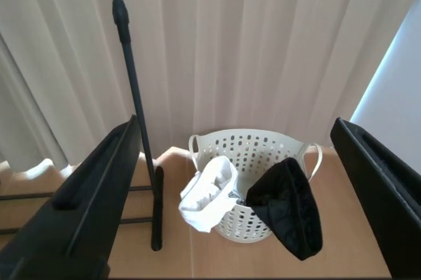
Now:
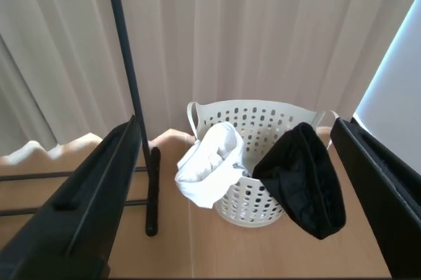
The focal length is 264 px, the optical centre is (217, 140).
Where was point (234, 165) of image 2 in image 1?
[230, 194]
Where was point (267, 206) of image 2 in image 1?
[258, 227]
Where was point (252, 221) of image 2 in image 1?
[245, 238]
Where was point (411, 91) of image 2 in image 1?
[389, 120]
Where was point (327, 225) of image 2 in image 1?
[307, 249]
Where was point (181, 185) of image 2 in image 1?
[184, 214]
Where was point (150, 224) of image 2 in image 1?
[155, 240]
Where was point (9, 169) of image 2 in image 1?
[26, 187]
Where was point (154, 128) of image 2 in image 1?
[158, 148]
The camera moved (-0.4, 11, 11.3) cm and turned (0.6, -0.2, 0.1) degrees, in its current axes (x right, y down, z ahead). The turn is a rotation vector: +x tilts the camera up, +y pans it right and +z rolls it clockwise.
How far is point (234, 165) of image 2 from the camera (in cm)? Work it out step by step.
Match in image 1: (230, 194)
Lens distortion: small
Without the rotation = (230, 194) rotated by (-0.6, 0.2, -0.1) degrees = (231, 197)
Disparity in y = 197 - 165 = 32 px
Pixels from centre = 197 - 140 = 57 px
Depth = (focal length · move down - pixels from centre · move ahead) / disparity = (264 · 11 - 57 · 11.3) / 32 = (2904 - 644.1) / 32 = 2259.9 / 32 = 70.6 cm
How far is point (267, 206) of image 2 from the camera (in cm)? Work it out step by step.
Match in image 1: (258, 227)
Lens distortion: small
Without the rotation = (258, 227) rotated by (-0.6, 0.2, -0.1) degrees = (259, 230)
Disparity in y = 230 - 206 = 24 px
Pixels from centre = 230 - 140 = 90 px
Depth = (focal length · move down - pixels from centre · move ahead) / disparity = (264 · 11 - 90 · 11.3) / 24 = (2904 - 1017) / 24 = 1887 / 24 = 78.6 cm
